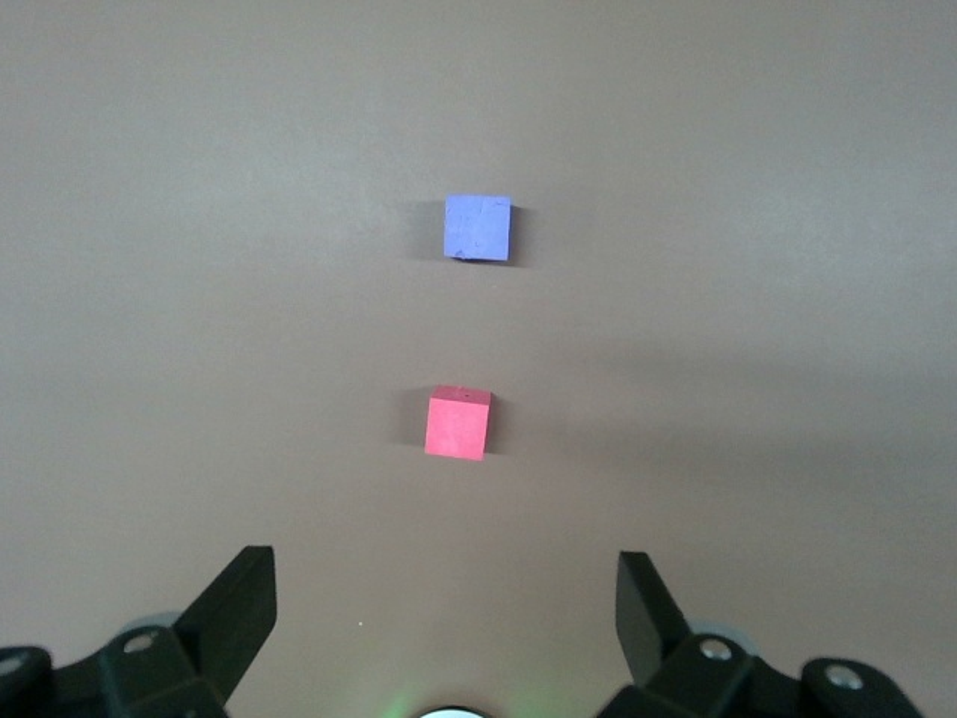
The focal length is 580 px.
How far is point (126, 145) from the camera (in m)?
0.61
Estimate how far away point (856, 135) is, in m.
0.58
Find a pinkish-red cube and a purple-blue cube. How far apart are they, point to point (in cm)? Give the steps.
Pinkish-red cube: at (456, 424), depth ≈ 58.7 cm
Purple-blue cube: at (476, 228), depth ≈ 55.0 cm
Difference in the image plane ≈ 19.0 cm
Depth difference = 58.7 - 55.0 = 3.7 cm
Straight-line distance = √(difference in the image plane² + depth difference²) = √(19.0² + 3.7²) = 19.4 cm
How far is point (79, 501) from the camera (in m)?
0.68
